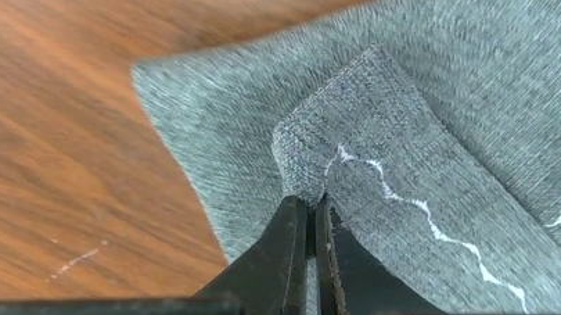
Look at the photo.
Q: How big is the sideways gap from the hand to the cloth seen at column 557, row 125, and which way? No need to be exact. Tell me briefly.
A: Estimate: 69 mm right.
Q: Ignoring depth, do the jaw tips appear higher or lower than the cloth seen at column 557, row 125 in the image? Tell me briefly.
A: The jaw tips are lower in the image.
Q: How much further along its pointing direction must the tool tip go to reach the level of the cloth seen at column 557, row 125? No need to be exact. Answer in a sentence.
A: I'd say 19 mm.
